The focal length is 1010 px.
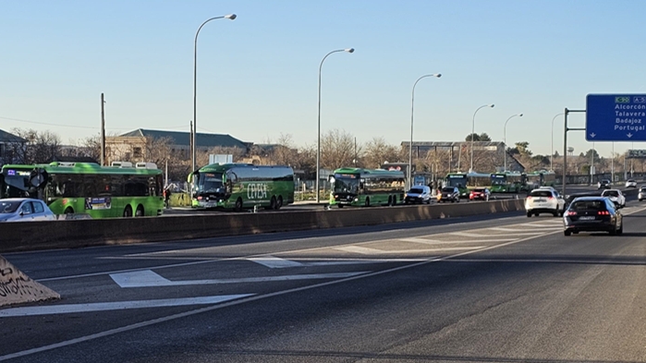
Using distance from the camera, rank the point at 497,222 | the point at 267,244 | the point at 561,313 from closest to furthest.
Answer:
the point at 561,313
the point at 267,244
the point at 497,222

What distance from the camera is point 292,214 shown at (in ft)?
124

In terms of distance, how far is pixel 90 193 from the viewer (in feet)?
160

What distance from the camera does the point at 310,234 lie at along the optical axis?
114ft

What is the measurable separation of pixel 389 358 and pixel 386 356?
5.9 inches

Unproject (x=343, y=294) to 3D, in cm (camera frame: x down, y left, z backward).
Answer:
(169, -30, -1510)

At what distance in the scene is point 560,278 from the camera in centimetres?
1800

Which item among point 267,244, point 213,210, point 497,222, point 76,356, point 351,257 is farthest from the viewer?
point 213,210

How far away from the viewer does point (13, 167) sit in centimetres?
4729

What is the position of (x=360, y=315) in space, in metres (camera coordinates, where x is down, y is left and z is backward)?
(1.69, -0.48, -12.73)

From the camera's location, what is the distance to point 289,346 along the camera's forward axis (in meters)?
10.2

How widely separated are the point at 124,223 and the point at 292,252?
757cm

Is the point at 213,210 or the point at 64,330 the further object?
the point at 213,210

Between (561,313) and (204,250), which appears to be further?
(204,250)

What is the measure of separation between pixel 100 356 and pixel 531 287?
28.3ft

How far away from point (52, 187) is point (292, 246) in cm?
2346

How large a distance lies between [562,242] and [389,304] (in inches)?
667

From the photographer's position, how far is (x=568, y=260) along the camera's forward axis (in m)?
22.5

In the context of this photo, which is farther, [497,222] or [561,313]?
[497,222]

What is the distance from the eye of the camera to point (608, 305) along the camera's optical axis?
46.4 feet

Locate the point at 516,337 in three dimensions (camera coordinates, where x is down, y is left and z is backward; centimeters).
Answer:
(172, -213, -1105)

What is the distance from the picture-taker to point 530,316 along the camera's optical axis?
12.8 metres

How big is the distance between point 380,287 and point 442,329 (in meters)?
4.51
